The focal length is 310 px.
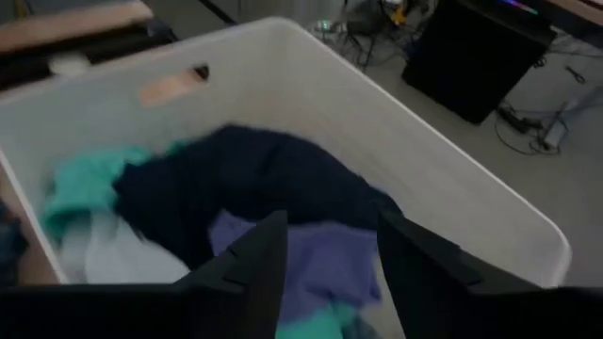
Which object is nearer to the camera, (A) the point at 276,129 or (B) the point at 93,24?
(A) the point at 276,129

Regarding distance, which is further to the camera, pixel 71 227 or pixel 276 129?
pixel 276 129

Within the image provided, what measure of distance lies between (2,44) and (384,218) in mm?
738

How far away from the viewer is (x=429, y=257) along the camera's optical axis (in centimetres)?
7.0

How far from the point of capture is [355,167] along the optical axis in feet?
1.289

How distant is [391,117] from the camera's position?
0.332 meters

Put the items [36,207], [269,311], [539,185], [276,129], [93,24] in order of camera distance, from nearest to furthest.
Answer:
[269,311], [36,207], [276,129], [93,24], [539,185]

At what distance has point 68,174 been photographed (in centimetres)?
21.7

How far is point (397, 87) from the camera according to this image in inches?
79.24

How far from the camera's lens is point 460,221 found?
1.064 feet

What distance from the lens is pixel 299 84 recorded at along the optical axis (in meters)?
0.394

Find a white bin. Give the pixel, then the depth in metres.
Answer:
(377,103), 0.335 metres

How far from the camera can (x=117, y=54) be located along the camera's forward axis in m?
0.585

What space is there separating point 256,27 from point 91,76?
0.566 feet

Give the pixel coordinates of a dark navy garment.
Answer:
[245, 179]

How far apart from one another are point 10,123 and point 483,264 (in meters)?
0.297

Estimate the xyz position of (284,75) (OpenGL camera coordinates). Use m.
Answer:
(-0.027, 0.125, -0.400)

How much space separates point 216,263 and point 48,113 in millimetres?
261

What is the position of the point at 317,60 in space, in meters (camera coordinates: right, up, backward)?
(0.016, 0.131, -0.361)
